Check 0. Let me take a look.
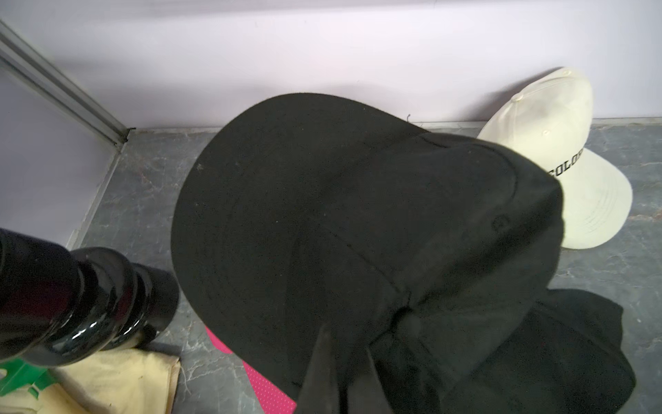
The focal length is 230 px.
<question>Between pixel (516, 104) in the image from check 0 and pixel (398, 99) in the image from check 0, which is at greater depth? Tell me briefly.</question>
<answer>Looks like pixel (398, 99) in the image from check 0.</answer>
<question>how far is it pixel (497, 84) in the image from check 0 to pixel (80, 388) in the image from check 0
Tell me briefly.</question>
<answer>roughly 68.1 centimeters</answer>
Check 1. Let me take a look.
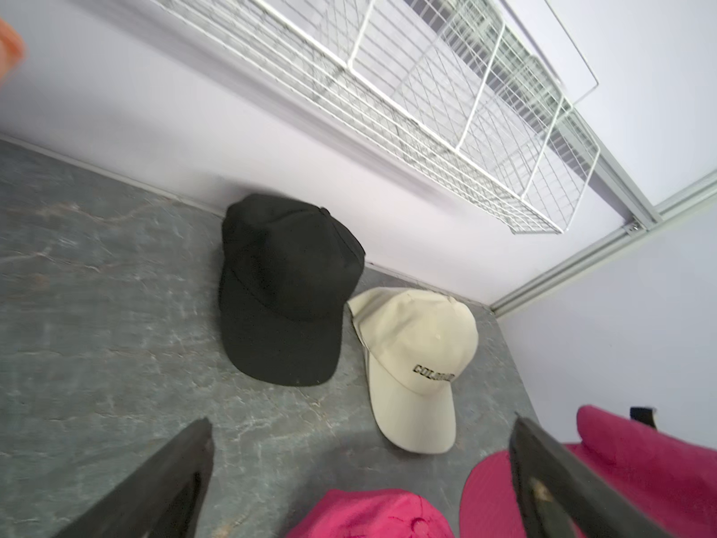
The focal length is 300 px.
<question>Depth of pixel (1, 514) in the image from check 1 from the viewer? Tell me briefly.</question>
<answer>21.1 centimeters or so.</answer>
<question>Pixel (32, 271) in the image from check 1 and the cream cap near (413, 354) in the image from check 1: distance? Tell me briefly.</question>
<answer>Somewhere around 44.6 centimeters.</answer>
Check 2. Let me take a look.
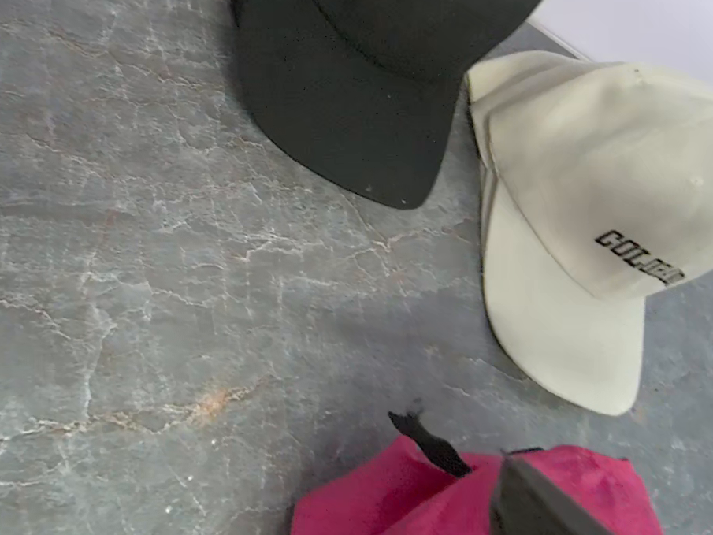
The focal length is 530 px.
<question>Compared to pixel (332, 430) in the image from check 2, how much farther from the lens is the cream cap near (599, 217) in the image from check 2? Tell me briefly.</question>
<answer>It's 9.6 centimeters farther away.</answer>
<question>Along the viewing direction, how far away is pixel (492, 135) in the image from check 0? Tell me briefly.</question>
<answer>Around 32.0 centimeters.</answer>
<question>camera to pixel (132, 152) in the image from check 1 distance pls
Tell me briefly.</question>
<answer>40.1 centimeters.</answer>
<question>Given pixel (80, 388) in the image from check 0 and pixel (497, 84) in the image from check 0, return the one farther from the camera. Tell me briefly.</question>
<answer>Farther: pixel (497, 84) in the image from check 0</answer>
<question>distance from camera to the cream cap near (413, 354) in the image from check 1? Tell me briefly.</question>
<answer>Around 45.0 centimeters.</answer>
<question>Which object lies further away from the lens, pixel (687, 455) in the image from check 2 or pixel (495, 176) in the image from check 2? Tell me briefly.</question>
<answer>Pixel (687, 455) in the image from check 2, by depth.</answer>
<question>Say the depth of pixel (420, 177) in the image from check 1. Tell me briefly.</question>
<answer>51.9 centimeters.</answer>
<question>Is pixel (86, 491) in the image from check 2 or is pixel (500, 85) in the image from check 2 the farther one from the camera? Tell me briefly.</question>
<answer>Pixel (500, 85) in the image from check 2.</answer>
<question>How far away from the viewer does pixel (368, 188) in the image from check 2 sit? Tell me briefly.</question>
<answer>It's about 32.1 centimeters away.</answer>
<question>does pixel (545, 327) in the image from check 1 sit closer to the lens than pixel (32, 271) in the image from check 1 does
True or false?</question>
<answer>false</answer>
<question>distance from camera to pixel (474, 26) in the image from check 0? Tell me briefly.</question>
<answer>29.8 centimeters, roughly.</answer>
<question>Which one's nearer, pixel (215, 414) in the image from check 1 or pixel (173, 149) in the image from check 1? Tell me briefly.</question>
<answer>Pixel (215, 414) in the image from check 1 is closest.</answer>
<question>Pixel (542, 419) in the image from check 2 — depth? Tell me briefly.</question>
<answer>It's roughly 43.6 centimeters from the lens.</answer>
